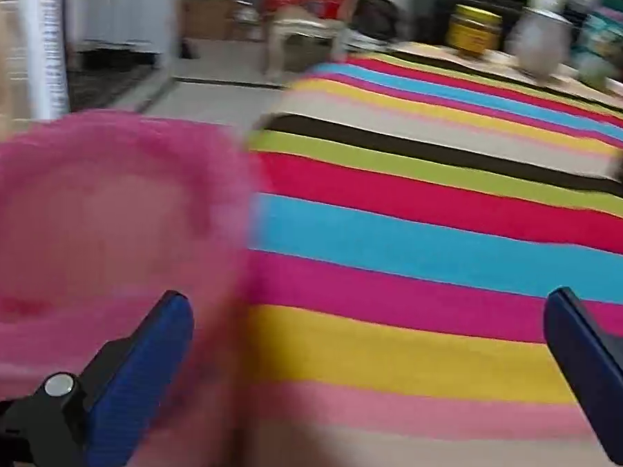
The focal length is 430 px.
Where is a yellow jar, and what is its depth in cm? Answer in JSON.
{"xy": [475, 28], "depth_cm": 85.6}
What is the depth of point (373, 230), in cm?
30.4
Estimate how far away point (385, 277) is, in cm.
26.1
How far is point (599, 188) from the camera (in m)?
0.429
